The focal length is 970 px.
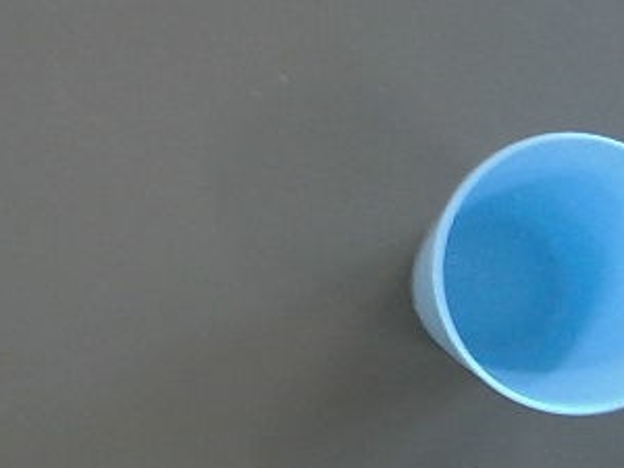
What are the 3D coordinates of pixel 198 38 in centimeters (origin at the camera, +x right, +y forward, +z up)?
(-4.0, 34.3, 7.0)

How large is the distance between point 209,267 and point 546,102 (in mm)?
135

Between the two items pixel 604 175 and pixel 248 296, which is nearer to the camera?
pixel 604 175

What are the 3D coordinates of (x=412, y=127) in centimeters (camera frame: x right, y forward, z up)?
(3.6, 34.7, 3.8)

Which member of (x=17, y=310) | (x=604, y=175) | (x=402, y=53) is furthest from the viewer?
(x=402, y=53)

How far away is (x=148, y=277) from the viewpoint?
33.3cm

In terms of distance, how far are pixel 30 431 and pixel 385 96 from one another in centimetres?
16.9

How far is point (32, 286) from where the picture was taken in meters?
0.329

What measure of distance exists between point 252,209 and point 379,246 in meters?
0.047

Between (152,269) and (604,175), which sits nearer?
(604,175)

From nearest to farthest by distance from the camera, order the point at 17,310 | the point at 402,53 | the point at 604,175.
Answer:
the point at 604,175
the point at 17,310
the point at 402,53

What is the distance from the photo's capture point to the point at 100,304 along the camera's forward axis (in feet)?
1.085

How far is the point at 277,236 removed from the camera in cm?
33.9

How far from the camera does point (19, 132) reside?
1.095 ft

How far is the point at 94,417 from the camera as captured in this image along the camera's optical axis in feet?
1.072

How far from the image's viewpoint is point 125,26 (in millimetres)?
341

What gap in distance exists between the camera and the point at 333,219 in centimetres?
34.1

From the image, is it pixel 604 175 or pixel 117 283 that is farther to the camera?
pixel 117 283

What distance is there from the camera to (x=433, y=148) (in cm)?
34.7

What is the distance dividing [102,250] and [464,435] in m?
0.141

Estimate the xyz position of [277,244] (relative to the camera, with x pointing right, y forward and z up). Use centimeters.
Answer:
(-1.2, 33.8, -0.4)

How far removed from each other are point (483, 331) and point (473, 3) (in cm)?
11.9

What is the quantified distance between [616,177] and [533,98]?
0.076 m
